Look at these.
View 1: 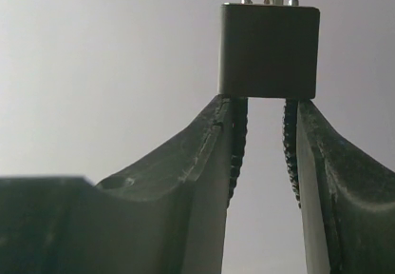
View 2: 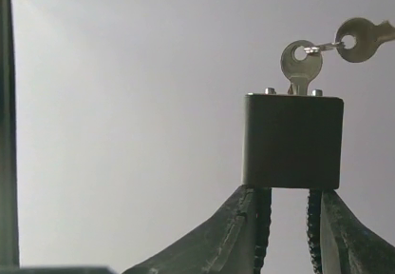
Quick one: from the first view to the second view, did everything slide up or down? Down
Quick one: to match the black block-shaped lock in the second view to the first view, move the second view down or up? Up
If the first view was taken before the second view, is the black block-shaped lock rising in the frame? No
